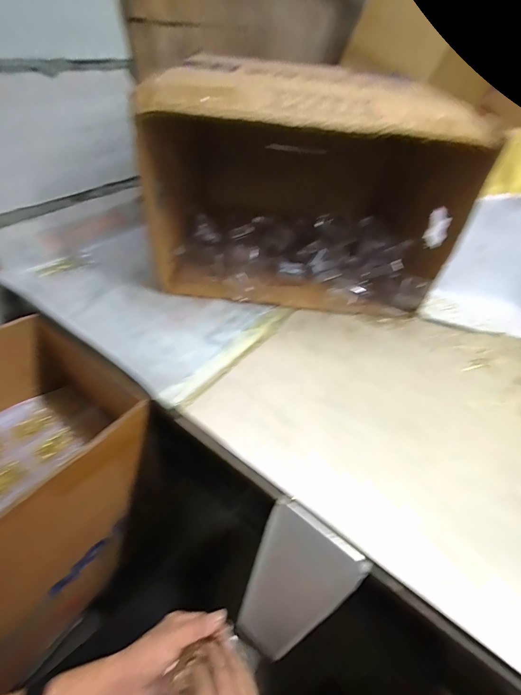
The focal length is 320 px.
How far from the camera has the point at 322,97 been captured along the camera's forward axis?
0.515 meters

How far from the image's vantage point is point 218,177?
69.0 centimetres

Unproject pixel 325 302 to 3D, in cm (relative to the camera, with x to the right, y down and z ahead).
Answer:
(14.0, -9.7, 68.6)

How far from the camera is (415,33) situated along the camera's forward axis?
1028mm

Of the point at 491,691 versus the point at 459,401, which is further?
the point at 491,691

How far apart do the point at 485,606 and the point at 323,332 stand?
0.432 metres

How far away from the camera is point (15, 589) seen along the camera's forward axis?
0.462 meters

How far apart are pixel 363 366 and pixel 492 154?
0.356 meters

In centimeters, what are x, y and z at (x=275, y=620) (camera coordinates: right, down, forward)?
(1.9, 33.6, 39.3)

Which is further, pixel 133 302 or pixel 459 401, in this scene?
pixel 133 302

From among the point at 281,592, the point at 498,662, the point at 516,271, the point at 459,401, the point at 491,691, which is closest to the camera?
the point at 498,662

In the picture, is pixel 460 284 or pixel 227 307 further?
pixel 460 284

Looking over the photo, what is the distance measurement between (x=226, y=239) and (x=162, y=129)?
235 mm

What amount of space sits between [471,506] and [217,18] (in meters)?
1.043

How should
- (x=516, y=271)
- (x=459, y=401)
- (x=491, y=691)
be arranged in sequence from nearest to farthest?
(x=459, y=401) < (x=491, y=691) < (x=516, y=271)

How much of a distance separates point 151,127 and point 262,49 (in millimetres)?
589

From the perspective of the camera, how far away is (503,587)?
357mm

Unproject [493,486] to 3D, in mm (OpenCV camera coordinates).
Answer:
(315, 188, 433)

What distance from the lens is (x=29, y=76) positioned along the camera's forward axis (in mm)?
496

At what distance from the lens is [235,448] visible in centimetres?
46.1

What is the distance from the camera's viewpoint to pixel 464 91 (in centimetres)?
114.6

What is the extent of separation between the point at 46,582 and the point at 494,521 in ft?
2.164

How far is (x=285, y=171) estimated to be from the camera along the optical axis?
77.4 centimetres
